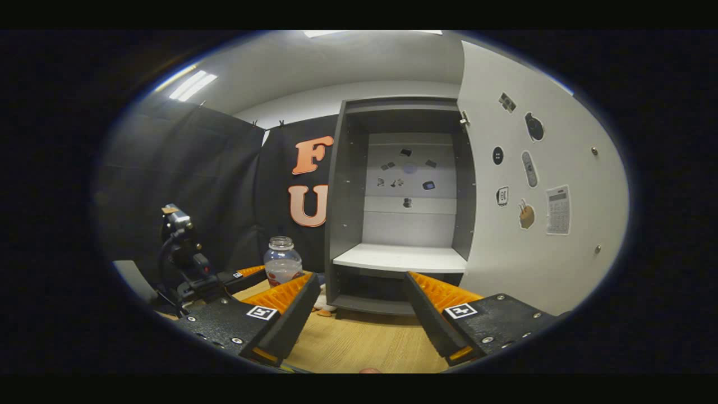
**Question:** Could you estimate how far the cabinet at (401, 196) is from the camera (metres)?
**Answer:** 0.722 metres

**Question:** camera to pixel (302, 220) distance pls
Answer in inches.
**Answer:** 38.9 inches

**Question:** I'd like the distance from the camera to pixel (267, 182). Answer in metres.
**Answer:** 1.060 metres

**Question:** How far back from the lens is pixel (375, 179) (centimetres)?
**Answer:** 75.7 centimetres

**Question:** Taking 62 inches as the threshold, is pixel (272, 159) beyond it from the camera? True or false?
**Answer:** False

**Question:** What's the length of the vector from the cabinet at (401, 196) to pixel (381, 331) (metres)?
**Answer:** 0.581 metres

